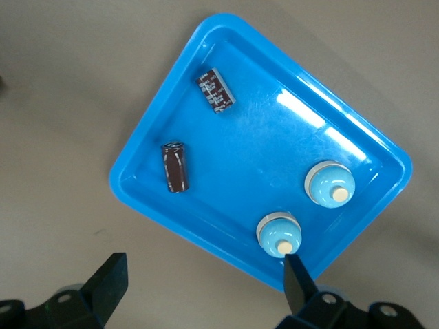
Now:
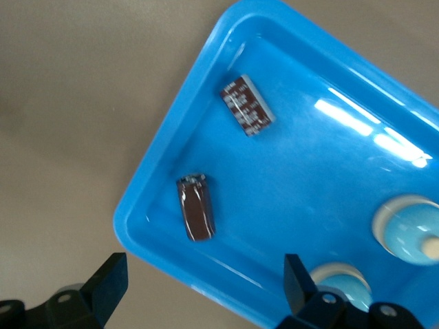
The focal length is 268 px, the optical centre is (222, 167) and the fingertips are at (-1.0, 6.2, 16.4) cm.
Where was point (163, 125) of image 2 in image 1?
[152, 103]
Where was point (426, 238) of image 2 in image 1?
[334, 188]
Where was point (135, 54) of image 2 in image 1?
[130, 46]
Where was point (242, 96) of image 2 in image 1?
[212, 83]
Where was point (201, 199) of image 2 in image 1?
[180, 161]
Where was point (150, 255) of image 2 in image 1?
[138, 204]
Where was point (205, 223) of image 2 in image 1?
[182, 179]
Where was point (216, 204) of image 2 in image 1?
[190, 165]
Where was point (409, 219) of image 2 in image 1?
[325, 176]
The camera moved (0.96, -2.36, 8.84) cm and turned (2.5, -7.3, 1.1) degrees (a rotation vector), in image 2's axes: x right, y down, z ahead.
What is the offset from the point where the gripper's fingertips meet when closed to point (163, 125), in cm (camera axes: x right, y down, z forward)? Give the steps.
In image 1: (152, 103)
Lens distortion: small
Without the rotation = (152, 103) rotated by (-2.5, 7.3, -1.1) degrees = (187, 118)
Disparity in x = 187 - 163 = 24 px
Pixels from centre = 187 - 222 = -35 px
Depth = (focal length · move right - pixels from centre · move ahead) / disparity = (268 · 0.96 - (-35) · 8.84) / 24 = (257.28 - (-309.4)) / 24 = 566.68 / 24 = 23.6 cm
Right of the camera = (x - centre x) · depth / focal length = (163 - 222) · 23.6 / 268 = -5.2 cm
Down from the camera = (y - centre y) · depth / focal length = (125 - 167) · 23.6 / 268 = -3.7 cm
Offset = (right, down, depth) - fingertips = (-5.2, -3.7, 23.6) - (-1.0, 6.2, 16.4) = (-4.2, -9.9, 7.2) cm
Between the fingers? no
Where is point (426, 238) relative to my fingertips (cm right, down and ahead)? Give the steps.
In image 1: (334, 188)
Lens distortion: small
Without the rotation = (334, 188) rotated by (-2.5, 7.3, -1.1) degrees = (378, 199)
Disparity in x = 378 - 426 = -48 px
Pixels from centre = 378 - 222 = 156 px
Depth = (focal length · move right - pixels from centre · move ahead) / disparity = (268 · 0.96 - 156 · 8.84) / (-48) = (257.28 - 1379.04) / (-48) = -1121.76 / (-48) = 23.4 cm
Right of the camera ≈ 18.1 cm
Down from the camera ≈ 6.3 cm
Offset = (right, down, depth) - fingertips = (18.1, 6.3, 23.4) - (-1.0, 6.2, 16.4) = (19.1, 0.1, 7.0) cm
Between the fingers? no
